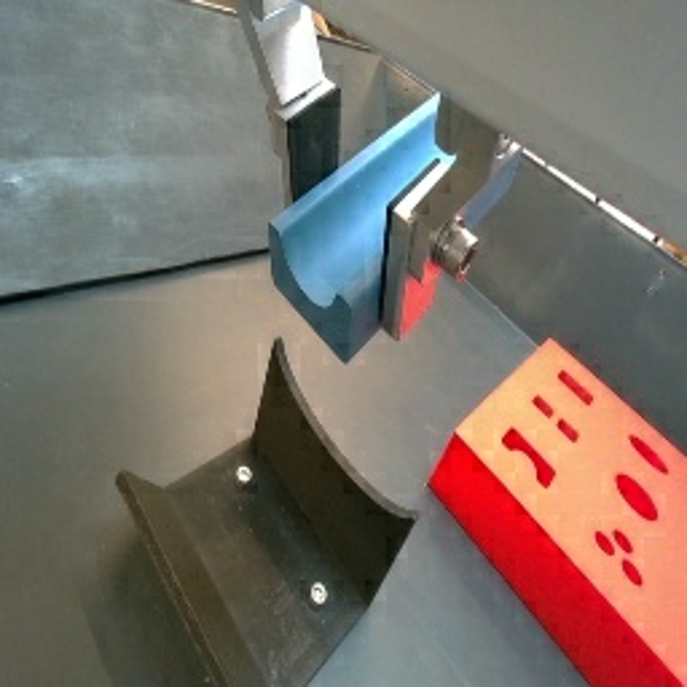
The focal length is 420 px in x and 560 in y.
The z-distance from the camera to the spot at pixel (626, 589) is 27.4 cm.
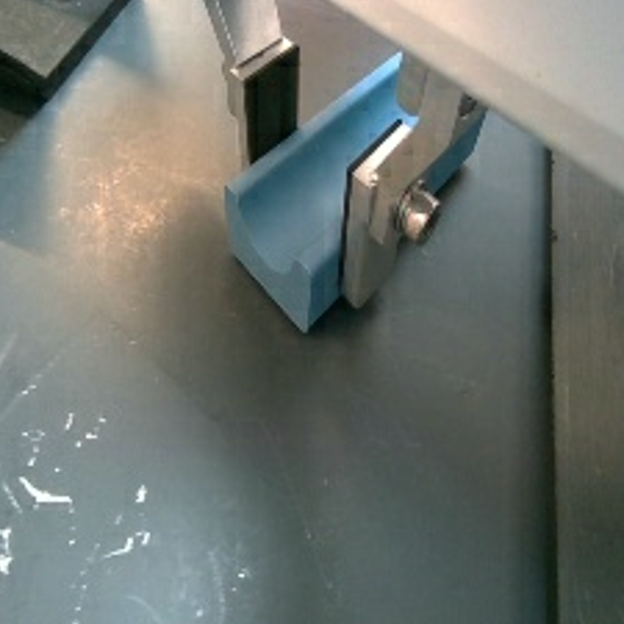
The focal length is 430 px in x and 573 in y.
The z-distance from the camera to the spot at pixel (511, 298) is 15.7 cm.
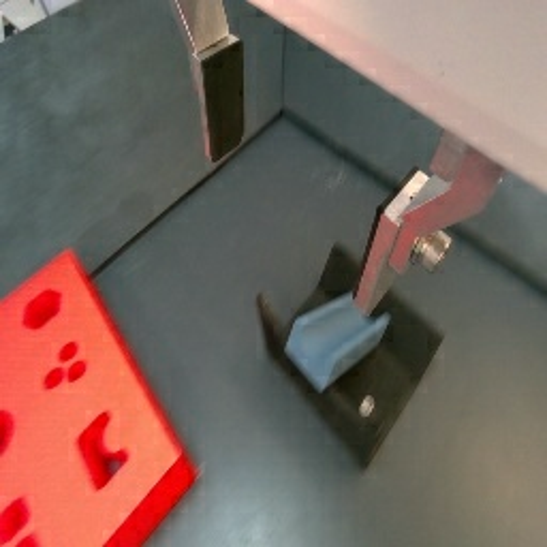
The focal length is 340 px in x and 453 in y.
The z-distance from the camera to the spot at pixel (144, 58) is 41.9 cm.
